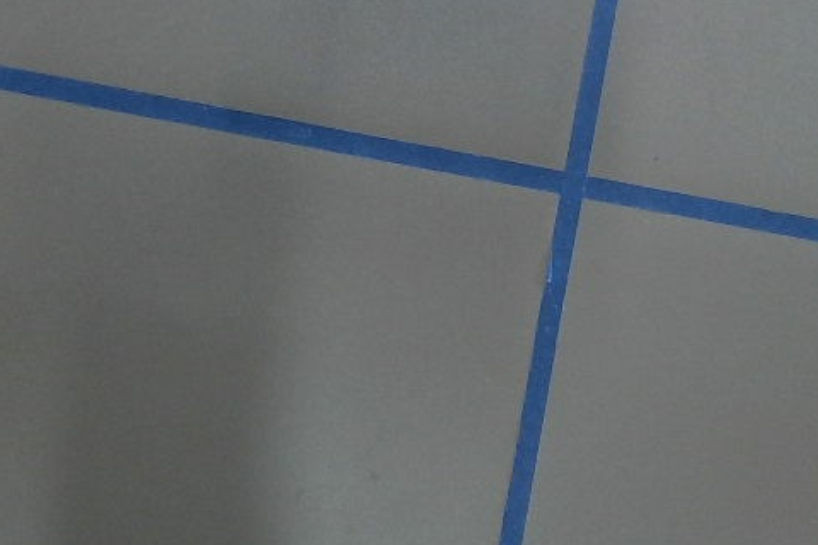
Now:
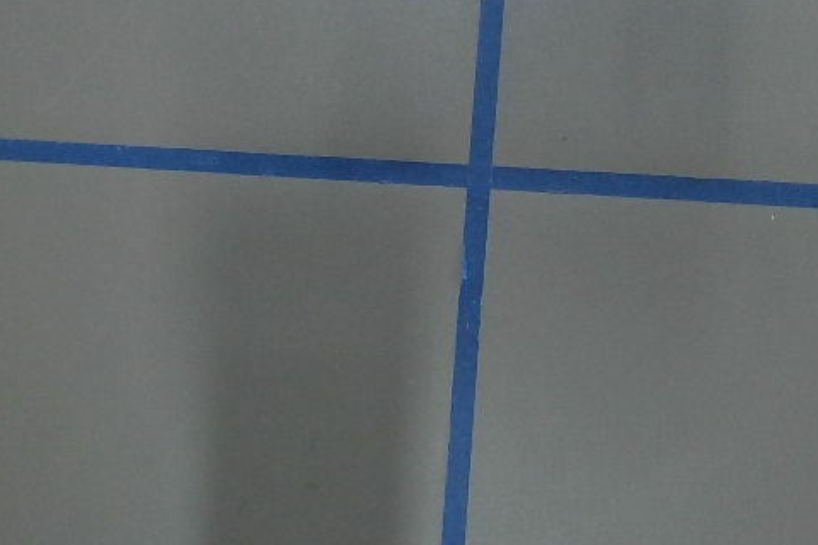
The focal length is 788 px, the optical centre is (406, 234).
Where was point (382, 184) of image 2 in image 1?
[478, 180]
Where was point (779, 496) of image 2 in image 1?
[810, 511]
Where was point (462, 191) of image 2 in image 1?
[555, 197]
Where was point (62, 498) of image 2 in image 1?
[98, 475]
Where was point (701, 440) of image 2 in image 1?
[749, 455]
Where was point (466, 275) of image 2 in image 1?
[550, 279]
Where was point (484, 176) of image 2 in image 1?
[578, 184]
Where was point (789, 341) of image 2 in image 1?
out of view
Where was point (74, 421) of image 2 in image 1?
[121, 393]
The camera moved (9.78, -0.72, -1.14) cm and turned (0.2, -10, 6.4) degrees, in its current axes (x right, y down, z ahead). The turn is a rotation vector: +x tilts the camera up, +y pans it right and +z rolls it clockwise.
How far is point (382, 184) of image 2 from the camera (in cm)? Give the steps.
In image 1: (478, 180)
Lens distortion: small
Without the rotation = (478, 180) rotated by (-0.2, 10, -6.4) degrees = (613, 165)
Shift in x = 613 − 382 = 231 px
Pixels from centre = 613 − 406 = 207 px
Depth = (focal length × move right − pixels from centre × move ahead) / shift = (788 × 9.78 − 207 × (-1.14)) / 231 = (7706.64 − (-235.98)) / 231 = 7942.62 / 231 = 34.4 cm
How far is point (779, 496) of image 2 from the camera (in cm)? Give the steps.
In image 1: (810, 511)
Lens distortion: small
Without the rotation = (810, 511) rotated by (-0.2, 10, -6.4) degrees = (1037, 487)
Shift in x = 1037 − 779 = 258 px
Pixels from centre = 1037 − 406 = 631 px
Depth = (focal length × move right − pixels from centre × move ahead) / shift = (788 × 9.78 − 631 × (-1.14)) / 258 = (7706.64 − (-719.34)) / 258 = 8425.98 / 258 = 32.7 cm
